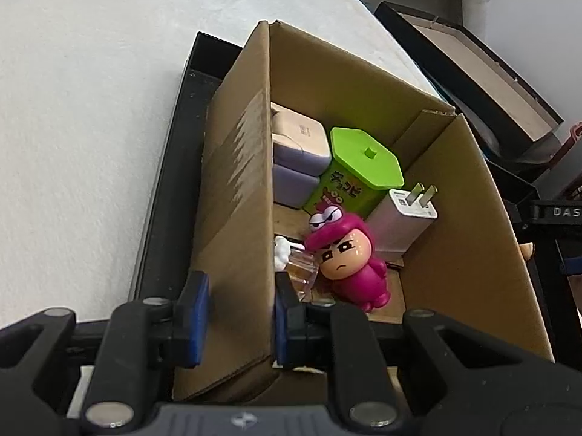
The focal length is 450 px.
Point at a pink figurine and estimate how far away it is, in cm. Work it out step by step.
Location: (342, 245)
Edges: (324, 276), (373, 245)
Apparent span = √((373 - 324)² + (276 - 245)²) = 58 px
Physical span ≈ 3.2 cm
Depth = focal length · physical span / apparent span = 450 · 3.2 / 58 = 24.8 cm
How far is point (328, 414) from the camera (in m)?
0.06
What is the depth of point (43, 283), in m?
0.20
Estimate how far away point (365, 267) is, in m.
0.24
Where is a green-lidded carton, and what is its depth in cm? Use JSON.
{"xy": [362, 172], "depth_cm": 26.0}
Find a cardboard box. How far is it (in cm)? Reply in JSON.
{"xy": [463, 270], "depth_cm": 23.9}
